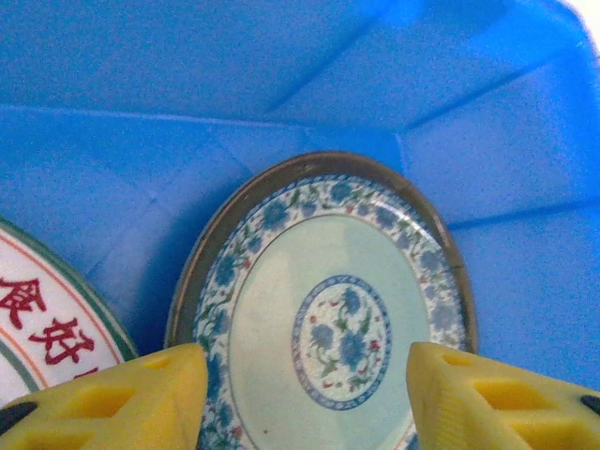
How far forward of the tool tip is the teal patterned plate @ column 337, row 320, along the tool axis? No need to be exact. 5 cm
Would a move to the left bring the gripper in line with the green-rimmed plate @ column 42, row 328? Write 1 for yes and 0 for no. 1
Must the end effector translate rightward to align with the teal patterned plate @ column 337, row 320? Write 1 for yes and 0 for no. 1
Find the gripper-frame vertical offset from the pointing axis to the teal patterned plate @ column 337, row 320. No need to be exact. down by 3 cm
